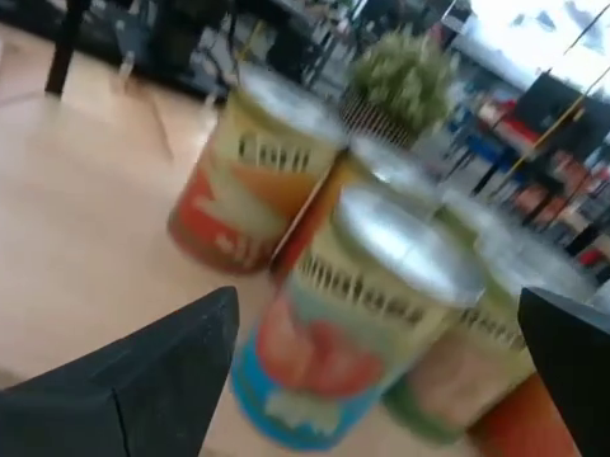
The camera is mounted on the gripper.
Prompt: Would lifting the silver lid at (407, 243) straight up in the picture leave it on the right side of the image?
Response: yes

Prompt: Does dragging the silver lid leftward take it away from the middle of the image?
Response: no

